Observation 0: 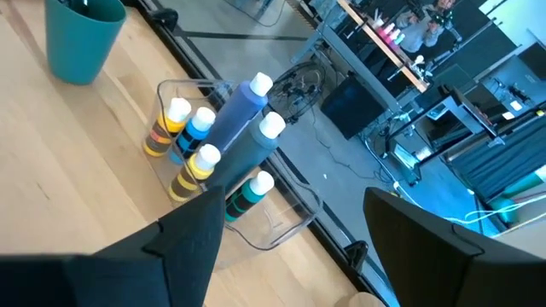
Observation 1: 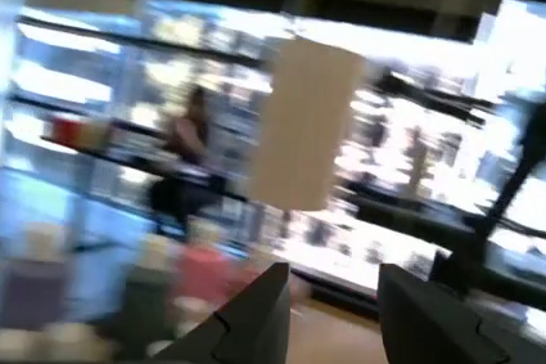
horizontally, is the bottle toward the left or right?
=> left
